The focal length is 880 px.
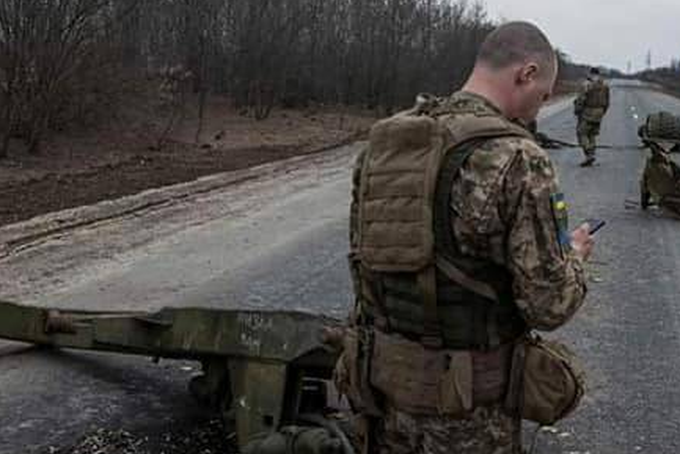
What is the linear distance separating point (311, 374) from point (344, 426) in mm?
280

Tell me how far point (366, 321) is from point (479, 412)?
1.45ft

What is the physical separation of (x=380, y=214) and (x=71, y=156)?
1724 centimetres

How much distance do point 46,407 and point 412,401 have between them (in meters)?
2.83

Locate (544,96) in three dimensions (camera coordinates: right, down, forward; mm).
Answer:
(555, -354, 2362)

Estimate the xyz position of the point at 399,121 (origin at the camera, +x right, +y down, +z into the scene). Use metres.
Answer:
(0.16, -0.27, 2.33)

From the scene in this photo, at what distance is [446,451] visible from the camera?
227cm

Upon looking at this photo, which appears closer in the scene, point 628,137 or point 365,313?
point 365,313

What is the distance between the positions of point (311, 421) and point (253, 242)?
528 cm

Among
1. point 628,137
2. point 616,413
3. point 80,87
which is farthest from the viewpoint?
point 628,137

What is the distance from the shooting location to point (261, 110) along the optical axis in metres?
31.4

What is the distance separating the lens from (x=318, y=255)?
26.5 ft

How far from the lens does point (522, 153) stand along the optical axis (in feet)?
7.22

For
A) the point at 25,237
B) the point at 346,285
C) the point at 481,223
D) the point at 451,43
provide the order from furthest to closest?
1. the point at 451,43
2. the point at 25,237
3. the point at 346,285
4. the point at 481,223

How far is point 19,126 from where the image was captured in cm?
1900

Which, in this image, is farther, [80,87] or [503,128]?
[80,87]

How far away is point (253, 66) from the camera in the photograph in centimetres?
3176

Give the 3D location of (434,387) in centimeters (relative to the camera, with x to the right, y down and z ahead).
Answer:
(25, 42, 226)

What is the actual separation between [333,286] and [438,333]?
461 centimetres

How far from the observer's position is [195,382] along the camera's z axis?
4.28 m

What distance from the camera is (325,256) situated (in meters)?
7.99

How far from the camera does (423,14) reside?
44907 millimetres

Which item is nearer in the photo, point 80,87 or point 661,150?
point 661,150
